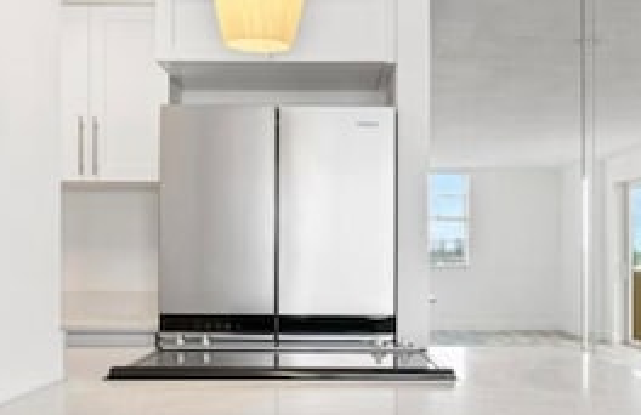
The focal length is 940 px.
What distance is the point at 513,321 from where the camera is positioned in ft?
14.3

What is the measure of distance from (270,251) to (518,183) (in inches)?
73.7

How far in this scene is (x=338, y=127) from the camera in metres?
3.48

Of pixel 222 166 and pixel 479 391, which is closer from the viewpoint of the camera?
pixel 479 391

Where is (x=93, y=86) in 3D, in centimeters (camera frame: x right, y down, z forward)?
(-91, -49, 394)

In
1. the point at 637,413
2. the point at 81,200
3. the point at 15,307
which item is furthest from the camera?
the point at 81,200

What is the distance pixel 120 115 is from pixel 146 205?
47 cm

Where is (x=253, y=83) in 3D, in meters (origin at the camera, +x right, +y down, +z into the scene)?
(-0.28, -0.52, 4.08)

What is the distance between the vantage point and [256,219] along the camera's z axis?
3.47m

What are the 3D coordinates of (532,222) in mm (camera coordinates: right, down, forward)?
(1107, 77, 4817)

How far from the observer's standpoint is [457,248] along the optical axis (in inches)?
177

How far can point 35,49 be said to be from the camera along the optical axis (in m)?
1.78

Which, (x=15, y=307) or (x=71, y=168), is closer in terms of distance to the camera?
(x=15, y=307)

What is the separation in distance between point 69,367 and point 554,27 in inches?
117

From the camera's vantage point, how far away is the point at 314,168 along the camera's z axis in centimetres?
347

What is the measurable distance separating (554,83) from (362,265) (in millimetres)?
1659

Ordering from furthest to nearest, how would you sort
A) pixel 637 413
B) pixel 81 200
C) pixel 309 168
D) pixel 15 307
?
1. pixel 81 200
2. pixel 309 168
3. pixel 15 307
4. pixel 637 413

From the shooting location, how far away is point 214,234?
137 inches

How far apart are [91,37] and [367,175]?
1.33 m

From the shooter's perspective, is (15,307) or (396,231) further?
(396,231)

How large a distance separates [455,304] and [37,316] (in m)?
3.53

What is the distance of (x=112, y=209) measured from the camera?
4.23m

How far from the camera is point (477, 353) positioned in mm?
2349
